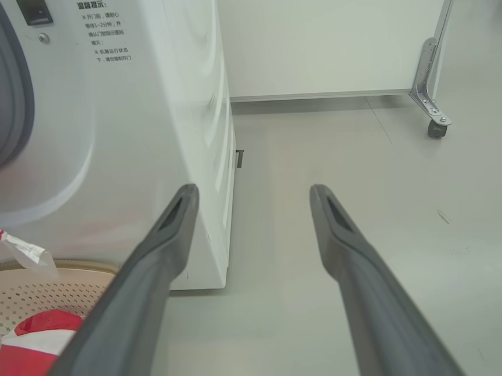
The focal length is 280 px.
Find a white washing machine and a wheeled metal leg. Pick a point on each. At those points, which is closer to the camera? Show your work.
White washing machine: at (79, 38), depth ≈ 23.0 cm
Wheeled metal leg: at (440, 122), depth ≈ 79.3 cm
Compare the depths: 23.0 < 79.3
Closer: white washing machine
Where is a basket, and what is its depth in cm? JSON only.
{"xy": [7, 292], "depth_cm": 45.3}
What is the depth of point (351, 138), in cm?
86.3
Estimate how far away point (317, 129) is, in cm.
91.9
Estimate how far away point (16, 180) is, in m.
0.360
